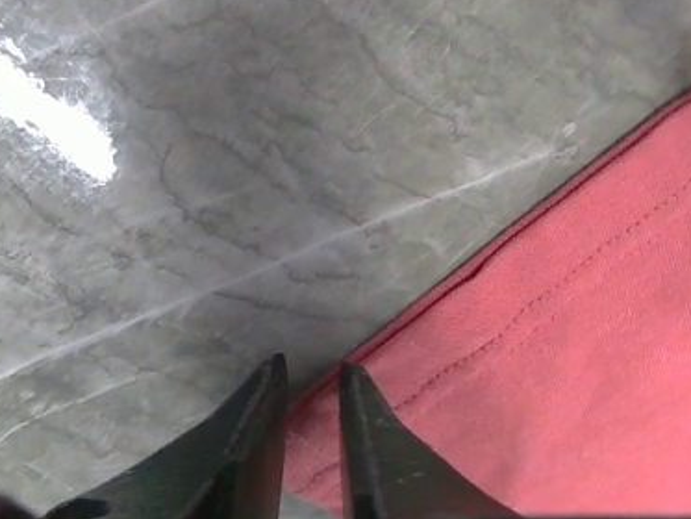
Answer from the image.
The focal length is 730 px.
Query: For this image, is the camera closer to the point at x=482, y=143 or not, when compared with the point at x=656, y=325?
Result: Yes
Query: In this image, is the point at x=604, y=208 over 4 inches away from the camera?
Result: Yes
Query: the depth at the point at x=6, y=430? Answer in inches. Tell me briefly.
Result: Relative to the camera, the point at x=6, y=430 sits at a depth of 5.8 inches.
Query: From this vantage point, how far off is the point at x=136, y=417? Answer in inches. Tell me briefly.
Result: The point at x=136, y=417 appears at a camera distance of 5.9 inches.
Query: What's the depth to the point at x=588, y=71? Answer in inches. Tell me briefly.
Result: Relative to the camera, the point at x=588, y=71 sits at a depth of 5.3 inches.
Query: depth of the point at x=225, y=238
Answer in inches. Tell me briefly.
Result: The point at x=225, y=238 has a depth from the camera of 5.4 inches.
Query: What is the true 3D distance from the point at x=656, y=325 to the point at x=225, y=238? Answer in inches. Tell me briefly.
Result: Between the point at x=656, y=325 and the point at x=225, y=238, the distance is 3.8 inches.
